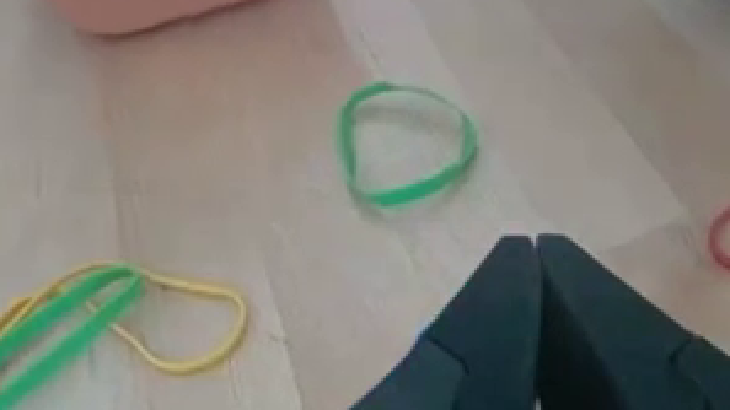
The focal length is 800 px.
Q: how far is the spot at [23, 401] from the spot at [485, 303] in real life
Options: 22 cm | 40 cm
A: 22 cm
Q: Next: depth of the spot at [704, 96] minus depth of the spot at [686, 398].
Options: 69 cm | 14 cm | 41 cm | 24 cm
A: 24 cm
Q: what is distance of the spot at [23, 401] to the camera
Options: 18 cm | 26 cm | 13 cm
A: 26 cm
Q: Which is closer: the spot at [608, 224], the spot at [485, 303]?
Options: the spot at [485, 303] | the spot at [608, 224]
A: the spot at [485, 303]
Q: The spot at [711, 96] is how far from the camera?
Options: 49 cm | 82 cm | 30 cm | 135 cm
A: 30 cm
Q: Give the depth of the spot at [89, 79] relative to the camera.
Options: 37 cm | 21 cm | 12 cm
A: 37 cm
